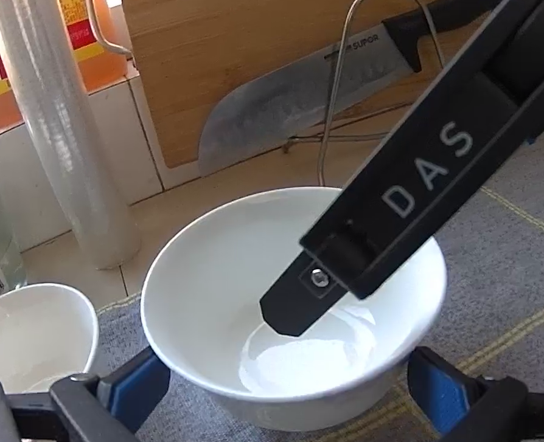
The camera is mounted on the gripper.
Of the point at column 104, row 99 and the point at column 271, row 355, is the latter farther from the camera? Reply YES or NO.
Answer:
NO
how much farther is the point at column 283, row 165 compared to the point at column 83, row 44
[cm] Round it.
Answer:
Along the optical axis, the point at column 283, row 165 is offset behind the point at column 83, row 44 by 7 centimetres.
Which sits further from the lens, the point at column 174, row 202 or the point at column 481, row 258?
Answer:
Of the pair the point at column 481, row 258 and the point at column 174, row 202, the one farther out is the point at column 174, row 202.
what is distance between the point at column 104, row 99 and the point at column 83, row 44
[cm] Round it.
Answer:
The straight-line distance between the point at column 104, row 99 and the point at column 83, row 44 is 5 centimetres.
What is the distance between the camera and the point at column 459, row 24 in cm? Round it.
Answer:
From the viewpoint of this photo, the point at column 459, row 24 is 32 centimetres away.
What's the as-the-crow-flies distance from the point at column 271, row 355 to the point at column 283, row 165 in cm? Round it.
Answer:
The straight-line distance between the point at column 271, row 355 and the point at column 283, row 165 is 24 centimetres.
